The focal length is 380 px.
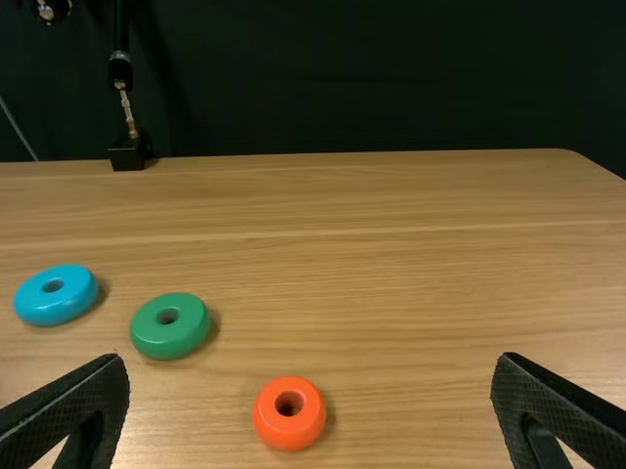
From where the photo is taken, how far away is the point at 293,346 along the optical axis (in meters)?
0.287

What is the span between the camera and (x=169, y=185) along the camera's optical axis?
51.9 cm

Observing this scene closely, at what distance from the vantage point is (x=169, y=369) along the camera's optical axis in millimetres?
271

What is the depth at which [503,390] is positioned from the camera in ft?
0.293

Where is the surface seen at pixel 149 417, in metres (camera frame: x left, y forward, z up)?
(0.100, 0.240, -0.116)

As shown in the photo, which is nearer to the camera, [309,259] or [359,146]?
[309,259]

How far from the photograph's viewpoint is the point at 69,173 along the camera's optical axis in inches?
21.98

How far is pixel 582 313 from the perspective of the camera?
31.2cm

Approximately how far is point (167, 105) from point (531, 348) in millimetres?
633

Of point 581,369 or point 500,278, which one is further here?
point 500,278

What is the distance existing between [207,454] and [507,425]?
0.188m

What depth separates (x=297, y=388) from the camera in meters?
0.234

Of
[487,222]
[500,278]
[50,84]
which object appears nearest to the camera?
[500,278]

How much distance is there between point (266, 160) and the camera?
585mm

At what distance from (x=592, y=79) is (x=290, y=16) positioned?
51.2cm

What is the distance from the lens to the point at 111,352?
11.19 inches

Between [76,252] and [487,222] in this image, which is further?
[487,222]

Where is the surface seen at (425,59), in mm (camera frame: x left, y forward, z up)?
(-194, 613, 288)

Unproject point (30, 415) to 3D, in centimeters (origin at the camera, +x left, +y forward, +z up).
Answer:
(4.7, 6.4, -3.1)

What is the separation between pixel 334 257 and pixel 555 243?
235 mm

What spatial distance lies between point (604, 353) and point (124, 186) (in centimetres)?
55.0

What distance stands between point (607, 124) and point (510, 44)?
246 millimetres

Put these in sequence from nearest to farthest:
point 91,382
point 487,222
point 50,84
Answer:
point 91,382, point 487,222, point 50,84
